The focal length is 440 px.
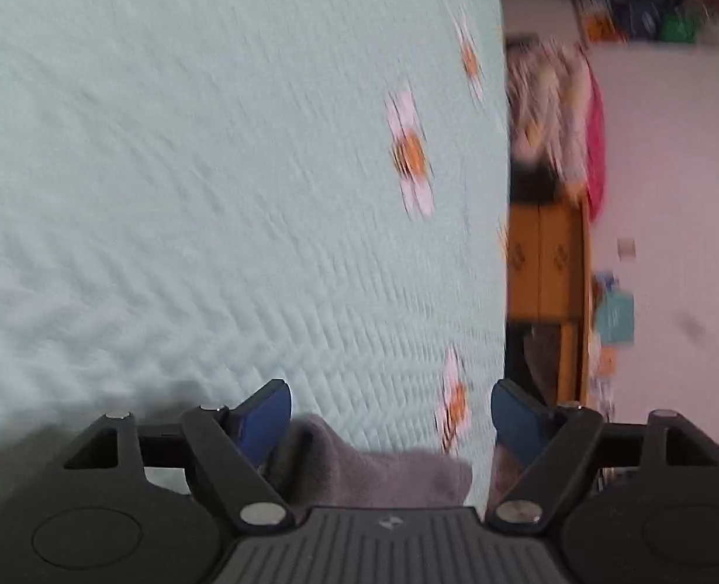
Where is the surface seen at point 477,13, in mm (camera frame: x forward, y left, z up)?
(721, -229, 560)

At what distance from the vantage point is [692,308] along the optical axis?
1567 mm

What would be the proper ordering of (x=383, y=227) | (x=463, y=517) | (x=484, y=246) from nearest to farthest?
(x=463, y=517) < (x=383, y=227) < (x=484, y=246)

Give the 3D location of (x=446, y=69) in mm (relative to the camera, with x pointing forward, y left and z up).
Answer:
(525, -113, 300)

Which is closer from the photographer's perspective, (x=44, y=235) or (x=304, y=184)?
(x=44, y=235)

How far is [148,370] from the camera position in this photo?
0.154 m

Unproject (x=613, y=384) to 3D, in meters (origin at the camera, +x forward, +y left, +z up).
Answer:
(1.696, -1.138, -0.426)

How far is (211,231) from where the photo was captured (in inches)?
7.27

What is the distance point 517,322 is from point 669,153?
4.203ft

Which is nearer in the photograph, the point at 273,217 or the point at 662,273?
the point at 273,217

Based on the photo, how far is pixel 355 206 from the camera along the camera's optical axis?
309mm

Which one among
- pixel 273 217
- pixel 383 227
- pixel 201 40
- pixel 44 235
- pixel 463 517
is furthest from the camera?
pixel 383 227

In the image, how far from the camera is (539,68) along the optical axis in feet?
4.546

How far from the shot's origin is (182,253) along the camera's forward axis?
170mm

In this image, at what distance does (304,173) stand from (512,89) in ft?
4.843

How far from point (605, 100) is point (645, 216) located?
68.1 centimetres

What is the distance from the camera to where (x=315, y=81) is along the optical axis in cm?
25.3

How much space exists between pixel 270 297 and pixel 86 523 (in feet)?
0.571

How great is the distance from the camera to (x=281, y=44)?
21.7cm

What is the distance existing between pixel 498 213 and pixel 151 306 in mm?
757

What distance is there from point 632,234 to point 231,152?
205.9 cm

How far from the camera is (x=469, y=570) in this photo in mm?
51
